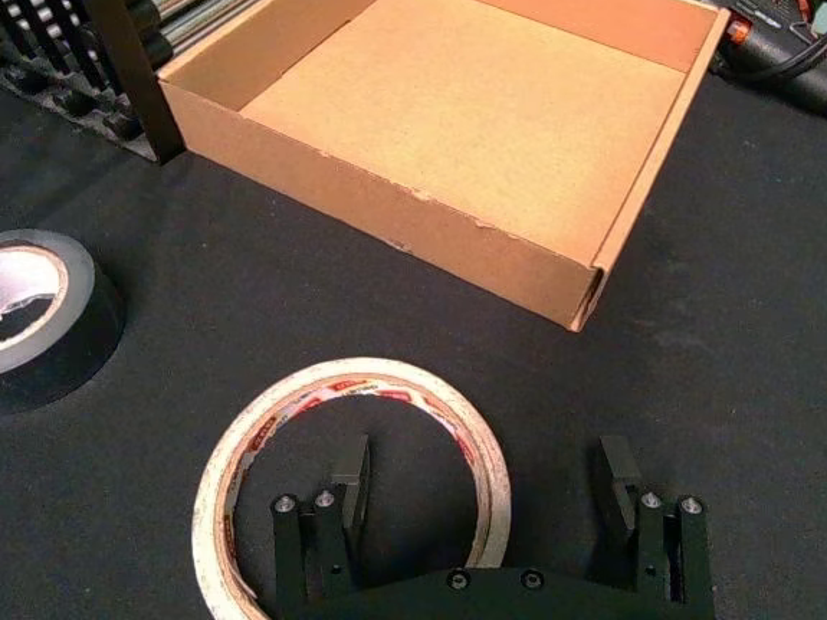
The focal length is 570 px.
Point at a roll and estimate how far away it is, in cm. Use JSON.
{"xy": [49, 357], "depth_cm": 17.6}
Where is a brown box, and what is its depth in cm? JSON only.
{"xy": [471, 95], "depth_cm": 29.5}
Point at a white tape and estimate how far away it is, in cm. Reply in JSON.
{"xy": [327, 381], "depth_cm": 19.3}
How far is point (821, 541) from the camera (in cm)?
17.7
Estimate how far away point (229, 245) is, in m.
0.231
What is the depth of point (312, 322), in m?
0.212
